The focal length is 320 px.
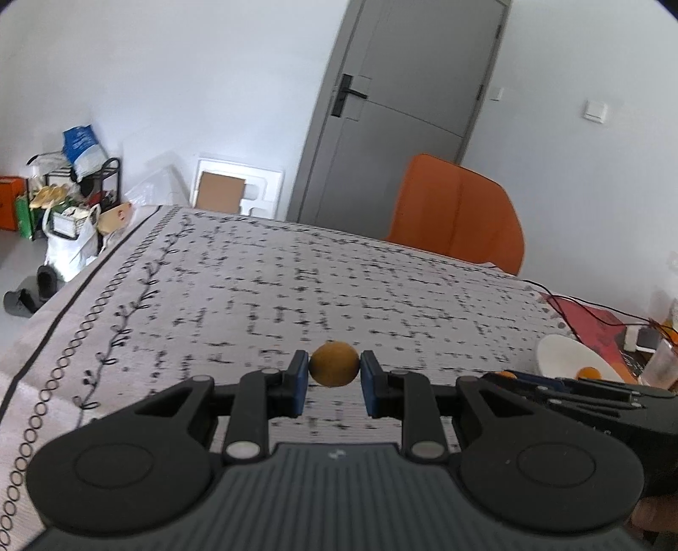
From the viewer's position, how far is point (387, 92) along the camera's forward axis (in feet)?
4.615

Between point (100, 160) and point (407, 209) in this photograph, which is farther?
point (100, 160)

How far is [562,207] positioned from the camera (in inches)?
37.78

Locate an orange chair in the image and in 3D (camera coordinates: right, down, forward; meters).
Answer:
(458, 216), at (0.338, -0.185, 0.819)

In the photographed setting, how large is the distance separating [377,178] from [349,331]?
4.978 feet

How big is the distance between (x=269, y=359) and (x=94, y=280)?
0.192m

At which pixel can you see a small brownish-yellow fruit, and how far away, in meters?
(334, 369), 0.143 meters

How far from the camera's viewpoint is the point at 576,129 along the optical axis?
854mm

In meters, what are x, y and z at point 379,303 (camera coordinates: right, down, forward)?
(0.046, 0.022, 0.343)

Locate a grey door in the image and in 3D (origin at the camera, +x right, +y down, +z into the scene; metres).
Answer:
(403, 115), at (0.352, -0.893, 1.482)

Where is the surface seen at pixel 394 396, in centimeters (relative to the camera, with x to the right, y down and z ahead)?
(1.9, 3.7, 9.9)

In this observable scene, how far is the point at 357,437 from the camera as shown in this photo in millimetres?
197

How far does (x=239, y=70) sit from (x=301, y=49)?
0.323 metres

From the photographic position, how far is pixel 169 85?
1.206m

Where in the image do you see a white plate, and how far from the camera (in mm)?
(559, 352), 320 mm

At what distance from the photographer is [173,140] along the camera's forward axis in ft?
4.491

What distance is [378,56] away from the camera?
1289 mm

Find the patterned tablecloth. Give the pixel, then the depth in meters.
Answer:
(263, 297), 0.298 meters

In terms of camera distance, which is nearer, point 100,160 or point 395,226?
point 395,226

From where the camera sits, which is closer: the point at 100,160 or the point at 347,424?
the point at 347,424

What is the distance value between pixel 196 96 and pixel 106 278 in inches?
57.90

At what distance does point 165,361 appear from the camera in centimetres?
19.6
